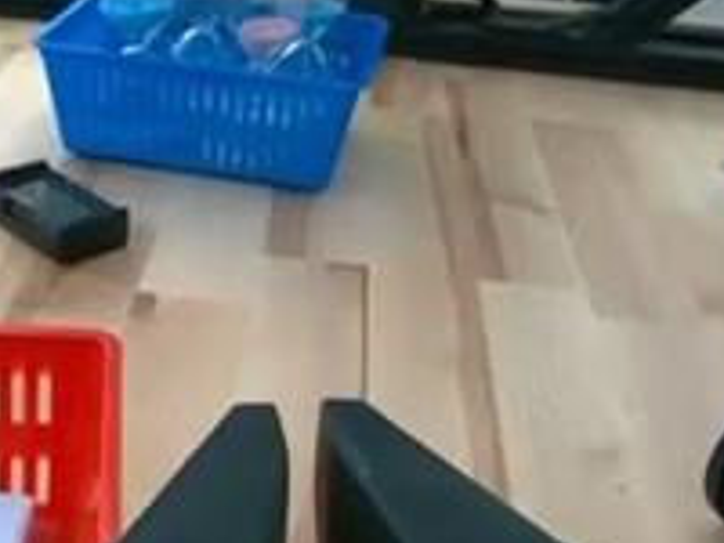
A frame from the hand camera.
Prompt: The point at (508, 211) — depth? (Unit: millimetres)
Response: 547 mm

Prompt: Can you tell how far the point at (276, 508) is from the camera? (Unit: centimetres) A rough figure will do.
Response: 8 cm

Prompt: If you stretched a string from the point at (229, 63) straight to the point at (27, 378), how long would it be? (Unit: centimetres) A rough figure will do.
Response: 26 cm

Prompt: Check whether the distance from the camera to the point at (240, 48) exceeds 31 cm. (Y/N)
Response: Y

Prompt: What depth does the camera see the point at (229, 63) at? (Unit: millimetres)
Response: 526 mm

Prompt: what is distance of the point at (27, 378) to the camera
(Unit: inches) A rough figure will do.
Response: 12 in

